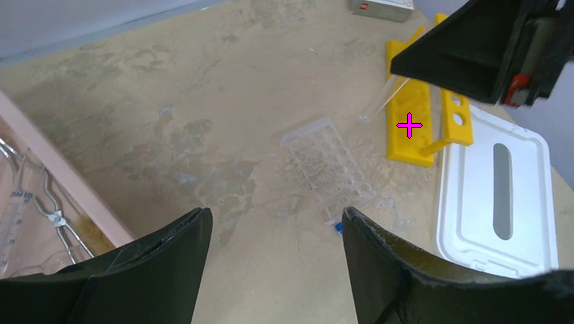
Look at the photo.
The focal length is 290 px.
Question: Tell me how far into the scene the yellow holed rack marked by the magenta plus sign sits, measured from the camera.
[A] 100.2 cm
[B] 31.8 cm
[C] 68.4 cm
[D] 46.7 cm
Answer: [D]

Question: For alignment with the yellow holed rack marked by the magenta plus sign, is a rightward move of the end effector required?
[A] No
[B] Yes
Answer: [B]

